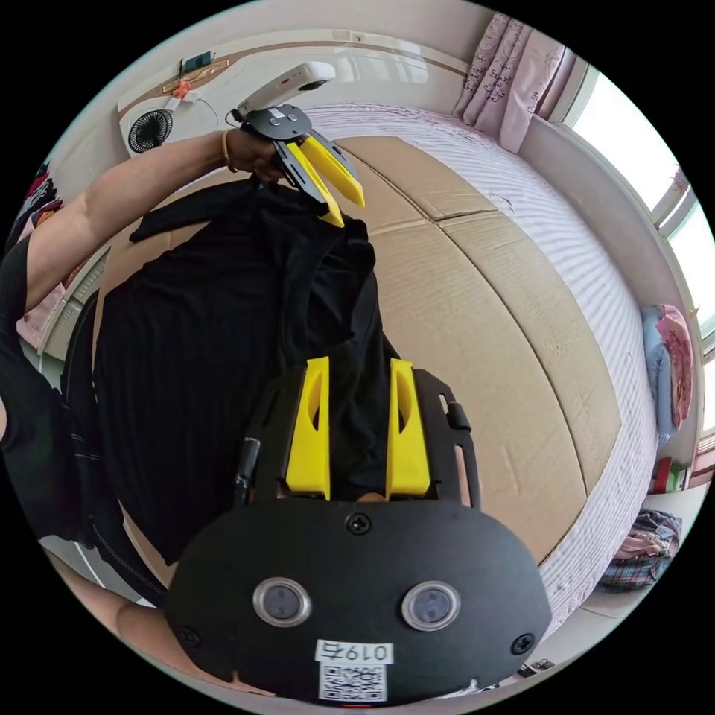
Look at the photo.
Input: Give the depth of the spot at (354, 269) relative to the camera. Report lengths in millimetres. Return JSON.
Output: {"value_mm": 293}
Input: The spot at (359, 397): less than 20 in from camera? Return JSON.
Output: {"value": true}
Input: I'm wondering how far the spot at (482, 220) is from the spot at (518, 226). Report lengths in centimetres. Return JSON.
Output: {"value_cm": 15}
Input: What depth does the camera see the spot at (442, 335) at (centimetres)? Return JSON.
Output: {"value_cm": 29}
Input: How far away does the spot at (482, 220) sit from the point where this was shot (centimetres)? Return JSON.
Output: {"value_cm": 40}
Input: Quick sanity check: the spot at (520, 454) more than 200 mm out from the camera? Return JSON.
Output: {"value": true}
